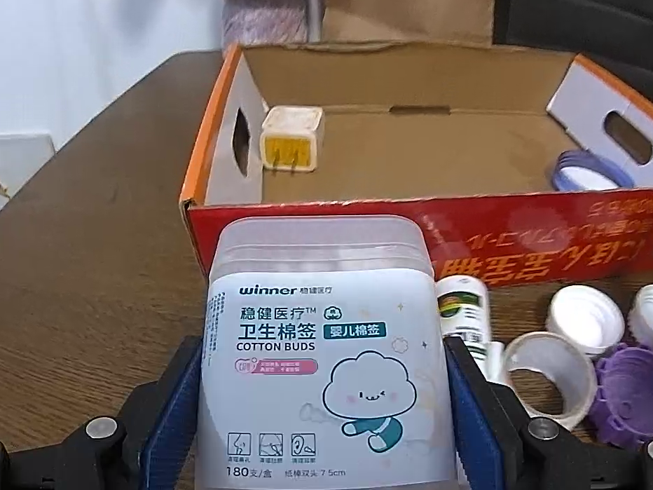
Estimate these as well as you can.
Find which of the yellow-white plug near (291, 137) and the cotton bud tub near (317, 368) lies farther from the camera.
yellow-white plug
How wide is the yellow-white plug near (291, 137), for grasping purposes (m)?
0.040
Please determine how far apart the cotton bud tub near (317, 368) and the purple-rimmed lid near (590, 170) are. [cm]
31.5
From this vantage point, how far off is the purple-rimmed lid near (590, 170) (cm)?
30.4
